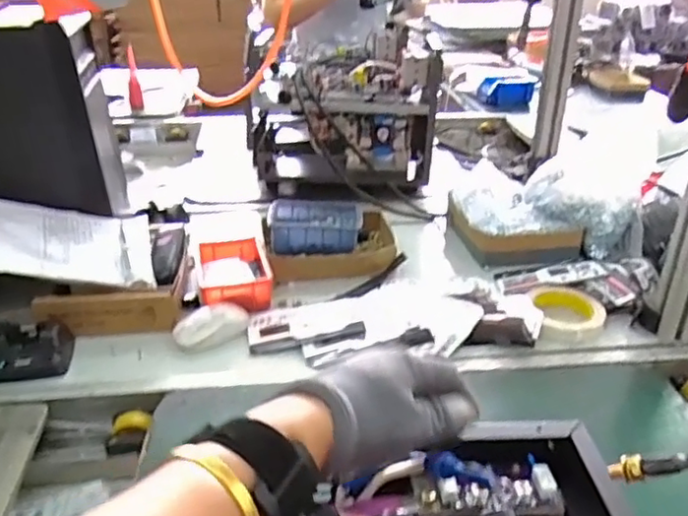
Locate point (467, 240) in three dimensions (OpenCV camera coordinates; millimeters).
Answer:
(200, -28, 1017)

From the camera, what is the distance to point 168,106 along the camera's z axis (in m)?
1.786

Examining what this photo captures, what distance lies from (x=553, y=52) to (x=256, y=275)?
0.640 meters

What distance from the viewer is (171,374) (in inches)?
29.39

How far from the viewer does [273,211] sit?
39.54 inches

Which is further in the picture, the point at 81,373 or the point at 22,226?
the point at 22,226

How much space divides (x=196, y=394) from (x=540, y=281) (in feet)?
1.709

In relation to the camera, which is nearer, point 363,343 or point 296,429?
point 296,429

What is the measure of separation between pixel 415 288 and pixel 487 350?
0.158 meters

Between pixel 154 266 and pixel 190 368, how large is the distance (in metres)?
0.189

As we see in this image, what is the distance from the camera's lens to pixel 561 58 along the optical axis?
106.4 centimetres

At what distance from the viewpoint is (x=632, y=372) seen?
72.9 cm

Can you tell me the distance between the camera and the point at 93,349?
78.4cm

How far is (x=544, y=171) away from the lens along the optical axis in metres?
1.080

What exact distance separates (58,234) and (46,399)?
27.1 centimetres

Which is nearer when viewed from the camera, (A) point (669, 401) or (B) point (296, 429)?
(B) point (296, 429)

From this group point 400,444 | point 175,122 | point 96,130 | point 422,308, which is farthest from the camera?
point 175,122

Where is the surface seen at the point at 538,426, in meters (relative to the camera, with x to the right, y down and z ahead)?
(0.140, 0.121, 0.451)

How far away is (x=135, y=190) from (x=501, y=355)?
0.971m

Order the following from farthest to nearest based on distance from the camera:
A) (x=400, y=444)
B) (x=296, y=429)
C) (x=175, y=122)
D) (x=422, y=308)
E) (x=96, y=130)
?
(x=175, y=122), (x=96, y=130), (x=422, y=308), (x=400, y=444), (x=296, y=429)

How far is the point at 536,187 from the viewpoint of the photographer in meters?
1.061

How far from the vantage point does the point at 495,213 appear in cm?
100.2

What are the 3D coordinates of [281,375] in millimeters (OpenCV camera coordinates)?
(-73, 138, 734)
